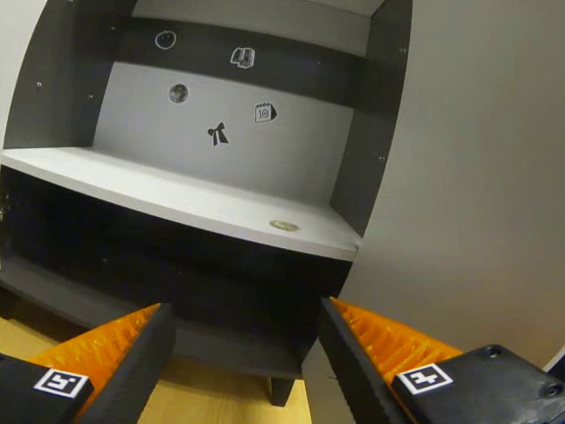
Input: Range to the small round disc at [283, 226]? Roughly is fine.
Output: 358 millimeters
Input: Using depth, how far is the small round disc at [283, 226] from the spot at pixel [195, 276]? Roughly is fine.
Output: 294 millimeters
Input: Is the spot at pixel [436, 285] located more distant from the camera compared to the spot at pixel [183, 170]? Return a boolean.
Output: false
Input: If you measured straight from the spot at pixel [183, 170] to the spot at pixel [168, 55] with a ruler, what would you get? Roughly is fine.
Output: 245 millimeters
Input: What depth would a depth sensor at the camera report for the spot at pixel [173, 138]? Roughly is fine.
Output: 515 millimeters
